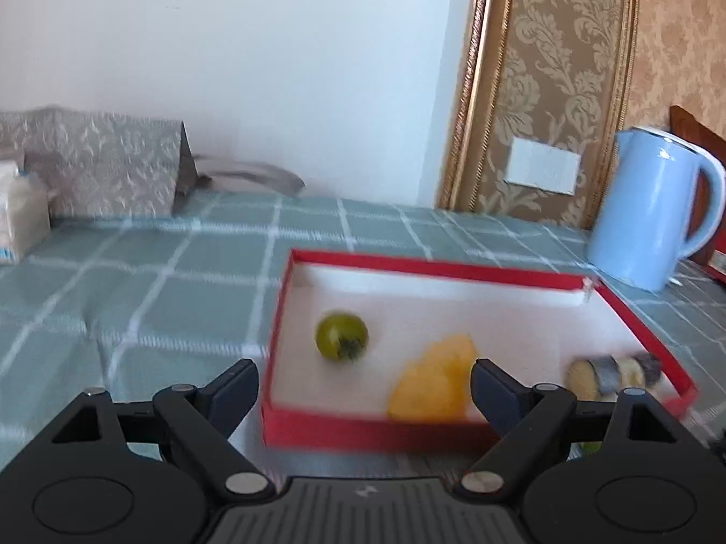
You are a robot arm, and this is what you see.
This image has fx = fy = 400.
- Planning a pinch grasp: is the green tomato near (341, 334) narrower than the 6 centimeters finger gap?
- Yes
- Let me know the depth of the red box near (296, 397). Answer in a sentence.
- It's roughly 22.5 centimeters from the lens.
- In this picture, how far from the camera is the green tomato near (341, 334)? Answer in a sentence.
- The camera is 24.7 centimeters from the green tomato near (341, 334).
